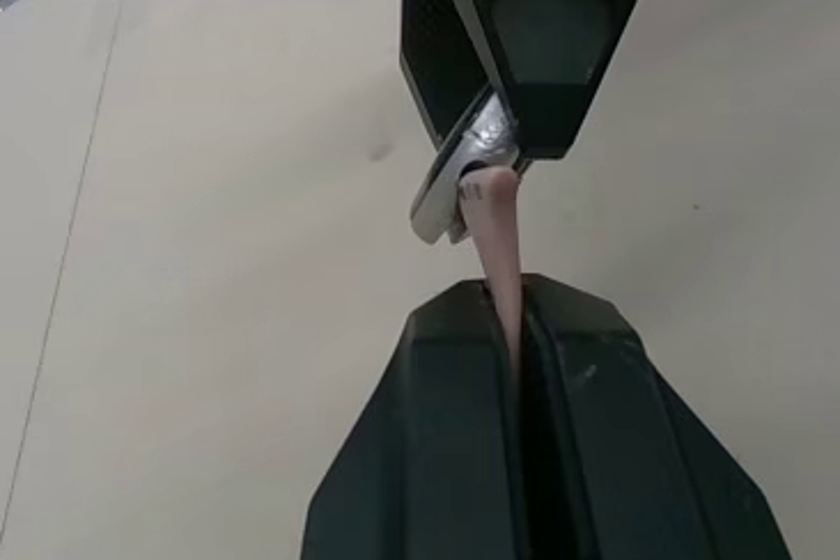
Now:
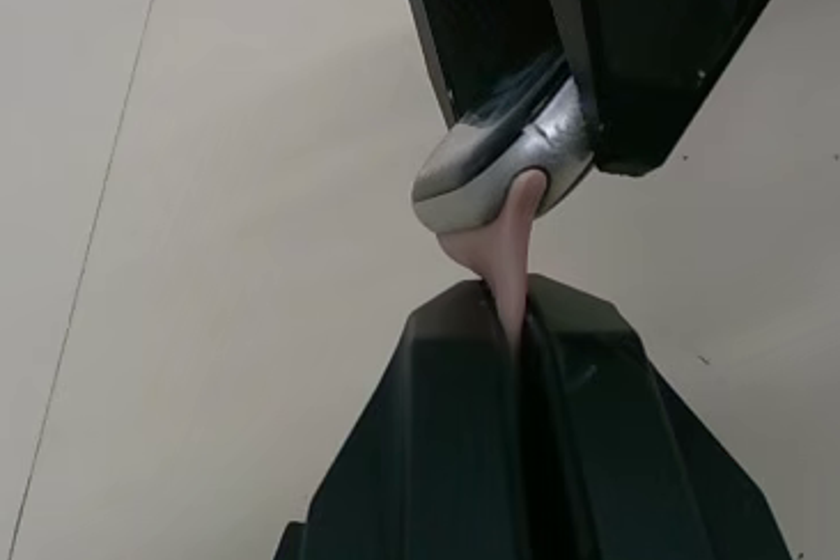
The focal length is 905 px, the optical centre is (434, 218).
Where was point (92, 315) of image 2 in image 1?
[52, 403]
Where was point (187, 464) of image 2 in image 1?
[140, 537]
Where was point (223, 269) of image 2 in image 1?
[171, 348]
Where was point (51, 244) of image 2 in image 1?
[12, 338]
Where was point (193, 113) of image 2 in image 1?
[141, 202]
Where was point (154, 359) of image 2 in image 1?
[109, 439]
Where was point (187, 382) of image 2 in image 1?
[139, 458]
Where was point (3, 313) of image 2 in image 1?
out of view
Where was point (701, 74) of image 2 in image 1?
moved
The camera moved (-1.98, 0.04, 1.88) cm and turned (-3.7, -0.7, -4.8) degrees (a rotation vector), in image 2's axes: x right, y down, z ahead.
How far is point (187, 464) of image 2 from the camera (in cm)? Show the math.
Same point in image 1: (140, 537)
Lens distortion: small
Corrected for the turn = (140, 537) rotated by (3.7, 0.7, 4.8) degrees = (135, 447)
Parallax in x = 135 - 187 = -52 px
Pixels from centre = 135 - 434 = -299 px
Depth = (focal length * move right - pixels from centre * move ahead) / parallax = (905 * (-1.98) - (-299) * 1.88) / (-52) = (-1791.9 - (-562.12)) / (-52) = -1229.78 / (-52) = 23.6 cm
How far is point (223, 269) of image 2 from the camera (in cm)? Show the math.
Same point in image 1: (171, 348)
Lens distortion: small
Corrected for the turn = (171, 348) rotated by (3.7, 0.7, 4.8) degrees = (177, 267)
Parallax in x = 177 - 223 = -46 px
Pixels from centre = 177 - 434 = -257 px
Depth = (focal length * move right - pixels from centre * move ahead) / parallax = (905 * (-1.98) - (-257) * 1.88) / (-46) = (-1791.9 - (-483.16)) / (-46) = -1308.74 / (-46) = 28.5 cm
